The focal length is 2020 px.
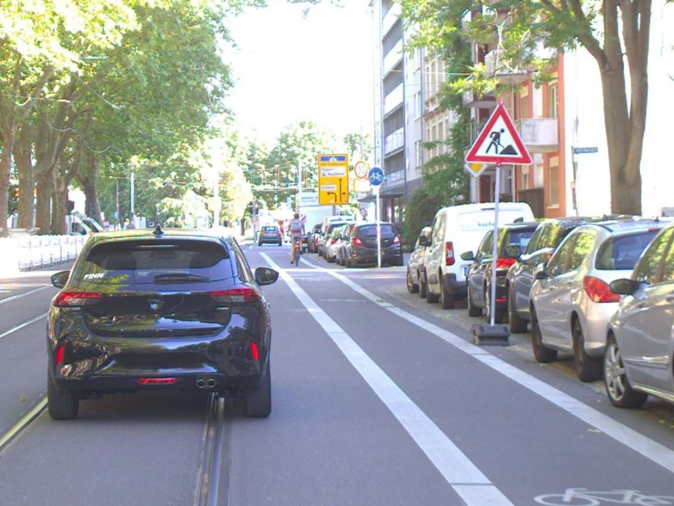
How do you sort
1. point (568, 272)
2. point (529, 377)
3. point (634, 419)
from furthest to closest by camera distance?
point (568, 272) > point (529, 377) > point (634, 419)

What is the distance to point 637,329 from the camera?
53.9ft

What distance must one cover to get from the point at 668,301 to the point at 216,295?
11.2 feet

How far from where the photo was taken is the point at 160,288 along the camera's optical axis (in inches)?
570

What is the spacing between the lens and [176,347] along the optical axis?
14353 mm

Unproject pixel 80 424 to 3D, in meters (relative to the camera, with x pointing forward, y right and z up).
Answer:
(14.85, -1.89, -1.25)

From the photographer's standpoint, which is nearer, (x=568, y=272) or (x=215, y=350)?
(x=215, y=350)

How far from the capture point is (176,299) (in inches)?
566

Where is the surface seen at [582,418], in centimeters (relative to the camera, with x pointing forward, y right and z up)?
(1588, 191, -128)

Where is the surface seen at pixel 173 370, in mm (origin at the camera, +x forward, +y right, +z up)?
(14420, -1169, -834)

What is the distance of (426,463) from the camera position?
12694 mm

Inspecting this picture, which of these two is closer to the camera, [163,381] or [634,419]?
[163,381]

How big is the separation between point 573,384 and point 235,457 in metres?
6.78

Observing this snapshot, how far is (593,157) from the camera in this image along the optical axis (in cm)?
6397

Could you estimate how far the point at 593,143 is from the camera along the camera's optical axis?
58.1 m

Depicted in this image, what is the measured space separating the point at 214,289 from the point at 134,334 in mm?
659

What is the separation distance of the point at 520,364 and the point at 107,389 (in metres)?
7.97

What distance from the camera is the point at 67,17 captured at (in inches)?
2544

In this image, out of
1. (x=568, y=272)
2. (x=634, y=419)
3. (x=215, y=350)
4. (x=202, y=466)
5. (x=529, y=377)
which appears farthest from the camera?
(x=568, y=272)

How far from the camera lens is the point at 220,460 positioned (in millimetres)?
12920

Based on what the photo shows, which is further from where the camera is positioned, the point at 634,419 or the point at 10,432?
the point at 634,419

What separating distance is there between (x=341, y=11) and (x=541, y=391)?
68.5 ft

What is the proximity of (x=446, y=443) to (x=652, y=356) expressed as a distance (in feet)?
8.80
